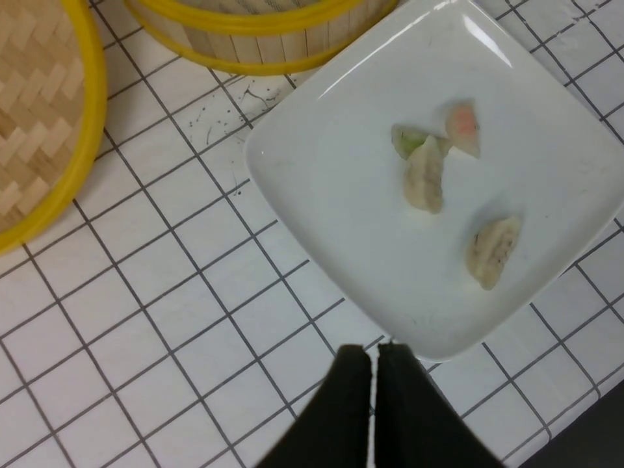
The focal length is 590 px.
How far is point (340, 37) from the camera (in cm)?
45.6
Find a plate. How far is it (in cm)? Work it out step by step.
Pixel: (435, 57)
Edges: (333, 59), (545, 287)
Apparent span = √((545 - 333)² + (287 - 59)²) = 311 px
Actual span ≈ 23.5 cm
Distance from the camera = focal length × actual span / apparent span = 590 × 23.5 / 311 = 44.6 cm
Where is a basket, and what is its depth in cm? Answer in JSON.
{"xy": [245, 36], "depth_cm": 41.6}
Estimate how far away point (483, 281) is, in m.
0.415
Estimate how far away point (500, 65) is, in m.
0.473
